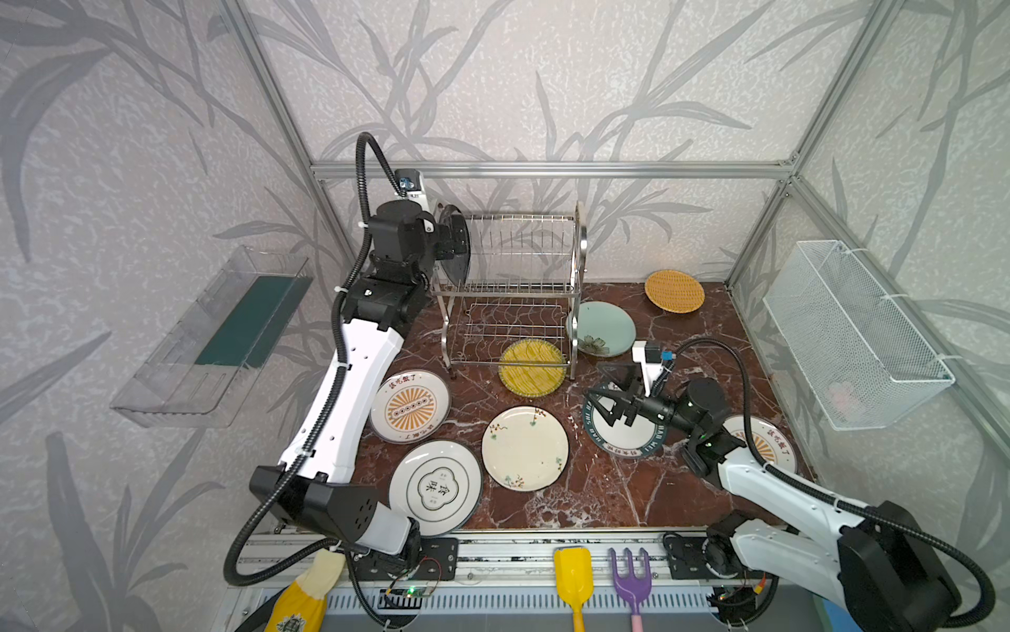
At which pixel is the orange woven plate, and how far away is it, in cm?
(669, 289), 123.1 cm
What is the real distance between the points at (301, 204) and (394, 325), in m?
0.708
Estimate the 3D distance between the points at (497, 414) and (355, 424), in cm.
51.9
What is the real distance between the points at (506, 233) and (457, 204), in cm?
16.2
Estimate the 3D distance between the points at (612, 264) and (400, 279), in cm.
86.2
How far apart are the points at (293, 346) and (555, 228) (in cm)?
76.1
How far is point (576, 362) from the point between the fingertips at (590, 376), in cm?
22.4
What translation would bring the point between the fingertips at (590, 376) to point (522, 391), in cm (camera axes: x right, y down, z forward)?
-13.6, 7.3, 24.4
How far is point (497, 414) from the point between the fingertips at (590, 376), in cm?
30.8
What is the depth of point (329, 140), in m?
0.930
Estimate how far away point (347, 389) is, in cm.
44.1
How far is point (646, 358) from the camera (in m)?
0.663
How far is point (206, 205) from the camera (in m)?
0.686
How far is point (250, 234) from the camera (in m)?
0.805
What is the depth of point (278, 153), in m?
0.876
